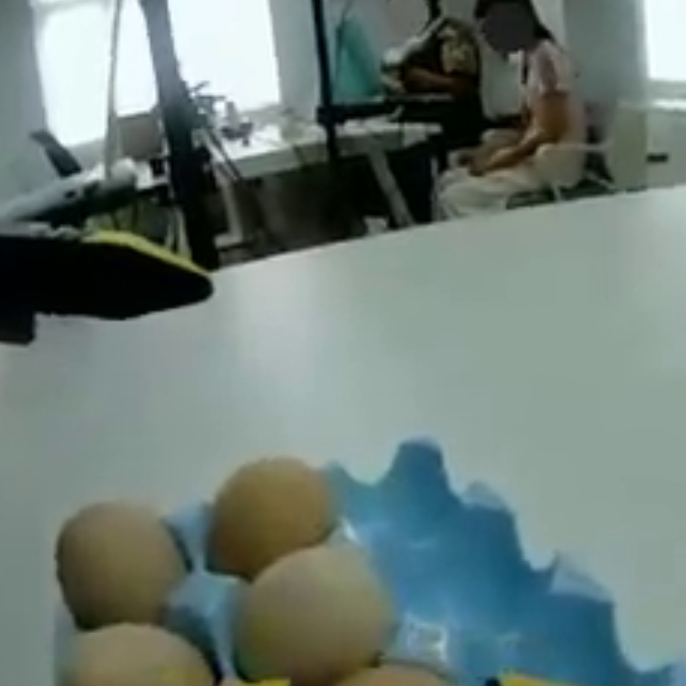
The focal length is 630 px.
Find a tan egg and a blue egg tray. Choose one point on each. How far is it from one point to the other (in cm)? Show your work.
Tan egg: pixel (277, 510), depth ≈ 18.3 cm
Blue egg tray: pixel (495, 621), depth ≈ 16.4 cm
Offset across the image ≈ 6.9 cm
Depth offset = 18.3 - 16.4 = 1.9 cm
Distance = √(offset across the image² + depth offset²) = √(6.9² + 1.9²) = 7.2 cm
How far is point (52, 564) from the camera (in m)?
0.23
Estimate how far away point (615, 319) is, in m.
0.40
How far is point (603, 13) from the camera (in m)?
3.45
